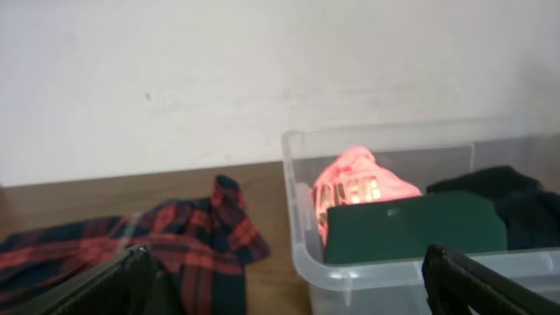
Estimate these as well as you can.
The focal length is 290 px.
Determine which of the dark garment at pixel (528, 206) and the pink garment at pixel (354, 182) is farther from the gripper's fingertips and name it.
1. the dark garment
2. the pink garment
1

Determine whether a 0.4 meters forward translation of the gripper leaves the fingertips short of the point level with the plaid cloth at pixel (201, 235).
1. Yes
2. No
2

Would a person carrying the plaid cloth at pixel (201, 235) over to the pink garment at pixel (354, 182) have to move it toward the right or the left side of the photo?
1. left
2. right
2

Taking the plaid cloth at pixel (201, 235) as the starting point, is the pink garment at pixel (354, 182) up or down in the frame?
1. up
2. down
1

